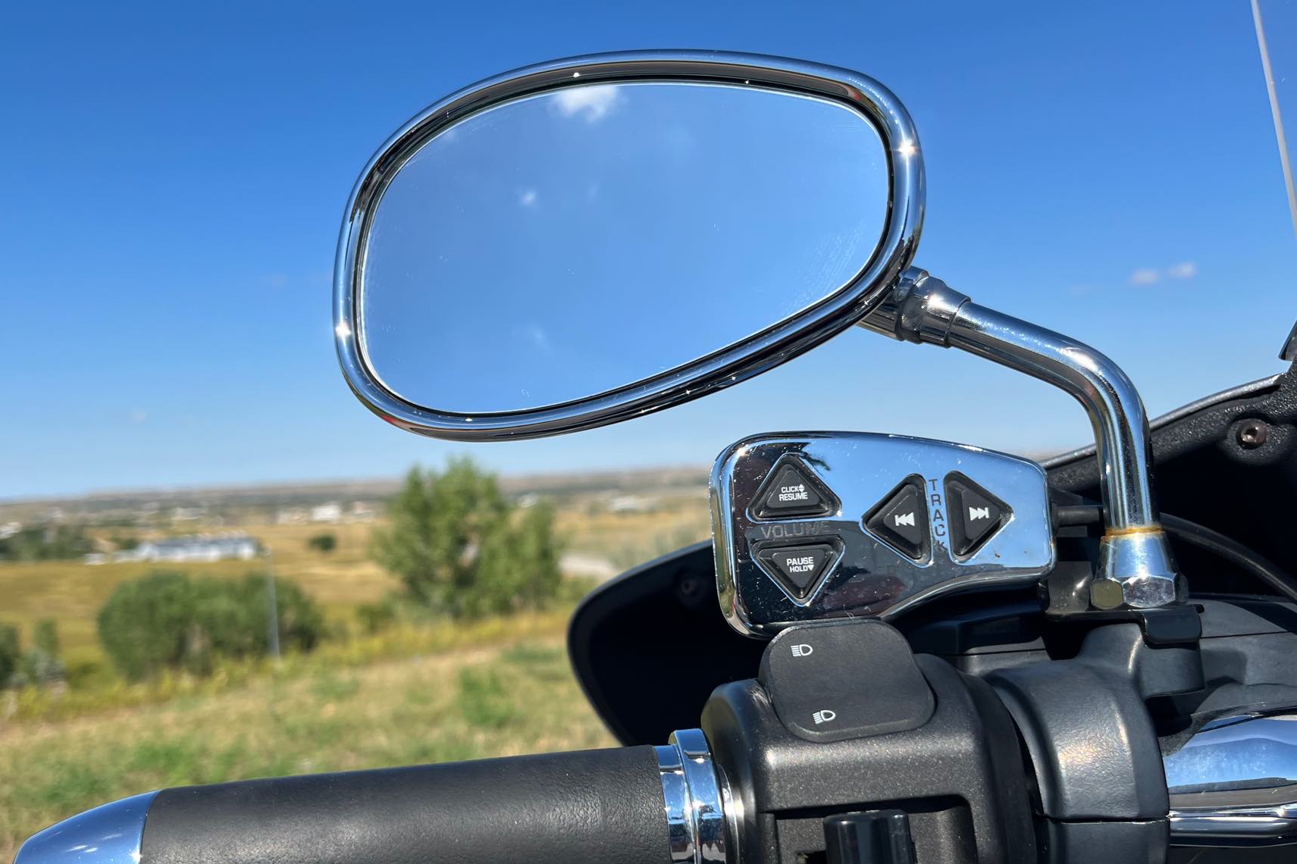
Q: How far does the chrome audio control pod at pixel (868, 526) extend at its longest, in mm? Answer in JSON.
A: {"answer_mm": 76}
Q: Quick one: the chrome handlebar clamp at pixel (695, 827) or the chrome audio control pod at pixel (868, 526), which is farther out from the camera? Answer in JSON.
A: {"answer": "chrome audio control pod"}
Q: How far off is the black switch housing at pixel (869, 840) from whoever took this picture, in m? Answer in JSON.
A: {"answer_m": 0.286}
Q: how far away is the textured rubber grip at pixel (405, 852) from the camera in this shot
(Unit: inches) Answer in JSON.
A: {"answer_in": 12.1}
